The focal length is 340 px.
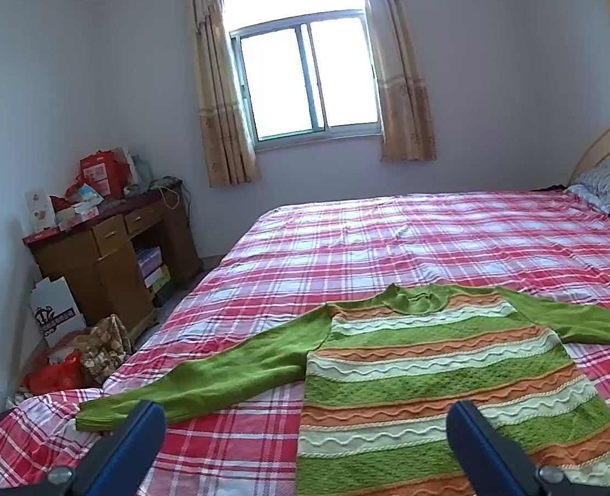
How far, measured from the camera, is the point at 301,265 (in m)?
0.88

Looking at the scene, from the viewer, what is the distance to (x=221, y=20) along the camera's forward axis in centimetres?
204.2

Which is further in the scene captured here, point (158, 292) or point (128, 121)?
point (128, 121)

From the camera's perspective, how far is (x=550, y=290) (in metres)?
0.57

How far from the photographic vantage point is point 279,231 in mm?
1268

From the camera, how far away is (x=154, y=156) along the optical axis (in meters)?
2.49

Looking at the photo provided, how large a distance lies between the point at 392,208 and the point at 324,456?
1.18m

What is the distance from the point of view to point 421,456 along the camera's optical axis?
0.975 ft

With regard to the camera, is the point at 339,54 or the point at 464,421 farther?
the point at 339,54

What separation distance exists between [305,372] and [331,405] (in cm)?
8.1

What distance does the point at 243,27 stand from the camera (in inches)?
86.12

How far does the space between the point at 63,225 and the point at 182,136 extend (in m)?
1.27

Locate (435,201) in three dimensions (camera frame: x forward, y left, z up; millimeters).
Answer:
(1438, -581, 225)

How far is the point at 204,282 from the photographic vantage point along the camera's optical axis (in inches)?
35.60

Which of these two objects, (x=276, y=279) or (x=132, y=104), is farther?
(x=132, y=104)

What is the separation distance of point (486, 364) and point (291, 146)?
2.21 meters

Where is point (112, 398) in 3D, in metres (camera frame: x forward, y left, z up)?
(0.434, 0.311, -0.227)

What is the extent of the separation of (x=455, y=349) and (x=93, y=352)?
165.2cm

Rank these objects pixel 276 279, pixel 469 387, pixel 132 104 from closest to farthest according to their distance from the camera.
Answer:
pixel 469 387
pixel 276 279
pixel 132 104

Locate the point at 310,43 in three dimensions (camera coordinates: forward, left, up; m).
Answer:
(2.207, -0.044, 1.552)

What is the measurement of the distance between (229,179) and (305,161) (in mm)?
560

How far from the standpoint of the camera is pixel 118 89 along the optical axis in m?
2.34

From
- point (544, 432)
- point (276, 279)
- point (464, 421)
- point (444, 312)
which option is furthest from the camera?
point (276, 279)
